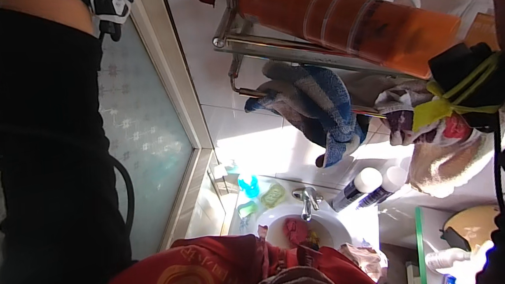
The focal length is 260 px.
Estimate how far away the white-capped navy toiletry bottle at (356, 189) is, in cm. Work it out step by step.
Edge pixels: (332, 208), (379, 171)
Physical size ≈ 20.6 cm
Apparent size = √((379 − 332)² + (208 − 171)²) = 60 px
Distance = focal length × physical size ÷ apparent size = 260 × 20.6 ÷ 60 = 89.3 cm
